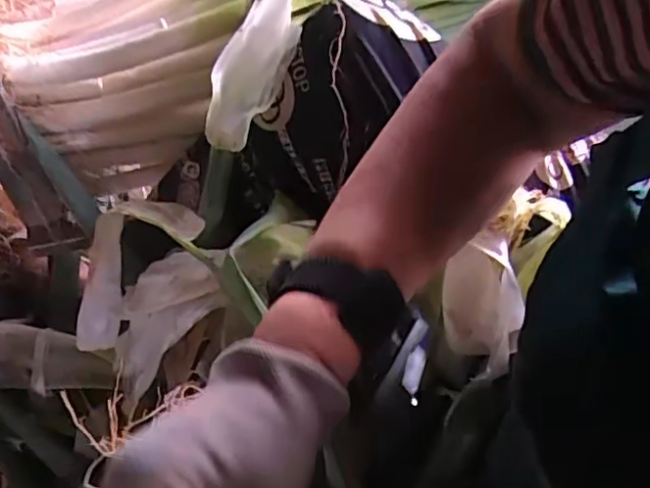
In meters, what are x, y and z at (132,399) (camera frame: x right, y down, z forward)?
(-0.185, 0.150, 0.549)

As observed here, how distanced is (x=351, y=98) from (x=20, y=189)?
1.129ft

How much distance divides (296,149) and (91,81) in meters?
0.213

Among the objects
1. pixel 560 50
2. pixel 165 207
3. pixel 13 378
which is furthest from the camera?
pixel 13 378

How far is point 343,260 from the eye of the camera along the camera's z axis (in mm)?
287

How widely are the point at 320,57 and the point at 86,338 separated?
0.342m

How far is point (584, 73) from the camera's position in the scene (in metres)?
0.282

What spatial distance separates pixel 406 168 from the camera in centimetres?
30.8

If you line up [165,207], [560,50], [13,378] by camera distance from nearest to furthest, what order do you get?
[560,50] → [165,207] → [13,378]

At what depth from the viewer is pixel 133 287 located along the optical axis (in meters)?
0.541

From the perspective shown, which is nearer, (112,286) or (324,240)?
(324,240)

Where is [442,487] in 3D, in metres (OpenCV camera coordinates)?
(0.090, 0.187, 0.438)

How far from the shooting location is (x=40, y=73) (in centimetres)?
53.5

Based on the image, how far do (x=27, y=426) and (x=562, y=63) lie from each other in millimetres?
569

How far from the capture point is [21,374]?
60.6cm

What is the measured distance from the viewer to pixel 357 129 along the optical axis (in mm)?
461

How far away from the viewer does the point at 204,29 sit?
1.789ft

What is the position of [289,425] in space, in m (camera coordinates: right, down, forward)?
(-0.015, 0.075, 0.237)

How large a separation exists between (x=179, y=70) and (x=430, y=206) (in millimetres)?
342

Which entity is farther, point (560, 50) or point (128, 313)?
point (128, 313)

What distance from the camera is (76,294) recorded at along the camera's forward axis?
0.679m

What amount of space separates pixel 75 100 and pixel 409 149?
38.1 cm
